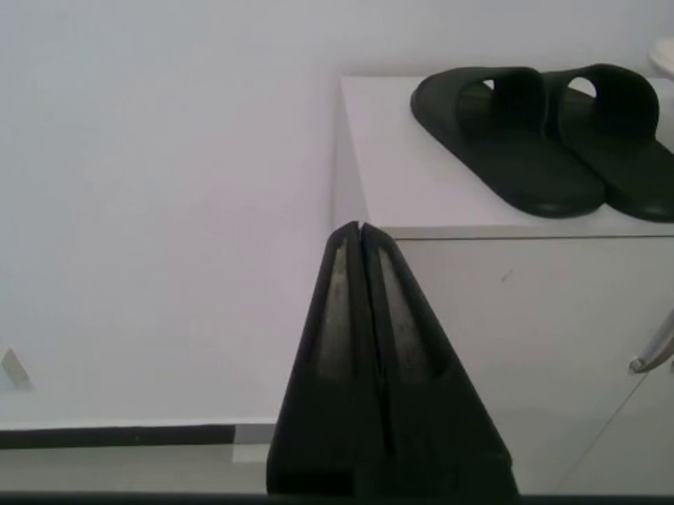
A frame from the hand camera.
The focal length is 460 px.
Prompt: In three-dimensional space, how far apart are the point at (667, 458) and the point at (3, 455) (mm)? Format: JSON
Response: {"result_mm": 1194}

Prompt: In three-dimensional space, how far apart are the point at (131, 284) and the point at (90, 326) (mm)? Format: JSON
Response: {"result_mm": 130}

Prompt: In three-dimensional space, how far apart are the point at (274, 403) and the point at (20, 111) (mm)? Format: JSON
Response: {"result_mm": 632}

